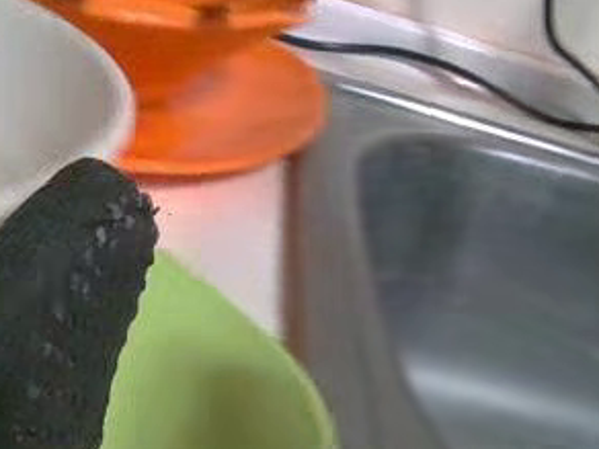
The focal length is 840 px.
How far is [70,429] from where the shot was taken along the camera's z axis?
3.07 inches

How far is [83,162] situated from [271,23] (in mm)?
216

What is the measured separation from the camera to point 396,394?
0.24 meters

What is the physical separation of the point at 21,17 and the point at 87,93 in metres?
0.03

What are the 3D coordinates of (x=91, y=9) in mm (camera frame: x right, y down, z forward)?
(-66, -68, 262)

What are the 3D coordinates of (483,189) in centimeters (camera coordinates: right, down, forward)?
(10.5, -1.9, 47.5)

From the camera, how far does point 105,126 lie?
16.3cm

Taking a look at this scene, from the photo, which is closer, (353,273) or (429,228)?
(353,273)

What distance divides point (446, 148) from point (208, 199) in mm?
193

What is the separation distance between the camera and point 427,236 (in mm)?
473

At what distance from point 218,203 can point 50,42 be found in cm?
12.4

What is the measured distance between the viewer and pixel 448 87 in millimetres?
528

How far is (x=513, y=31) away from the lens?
554 millimetres

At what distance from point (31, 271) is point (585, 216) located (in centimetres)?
46.3

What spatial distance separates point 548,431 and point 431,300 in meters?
0.13

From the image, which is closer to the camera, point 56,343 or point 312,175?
point 56,343

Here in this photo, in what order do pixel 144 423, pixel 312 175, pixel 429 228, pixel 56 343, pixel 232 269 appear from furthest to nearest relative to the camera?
pixel 429 228
pixel 312 175
pixel 232 269
pixel 144 423
pixel 56 343

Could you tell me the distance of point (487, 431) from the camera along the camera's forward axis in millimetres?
520

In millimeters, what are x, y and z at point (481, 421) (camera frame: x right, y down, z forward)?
(112, 122, 522)

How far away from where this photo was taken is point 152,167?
28.8 centimetres

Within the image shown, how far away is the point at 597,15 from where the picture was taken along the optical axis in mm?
550

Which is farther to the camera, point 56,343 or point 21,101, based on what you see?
point 21,101

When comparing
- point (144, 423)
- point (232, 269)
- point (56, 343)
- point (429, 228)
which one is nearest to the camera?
point (56, 343)
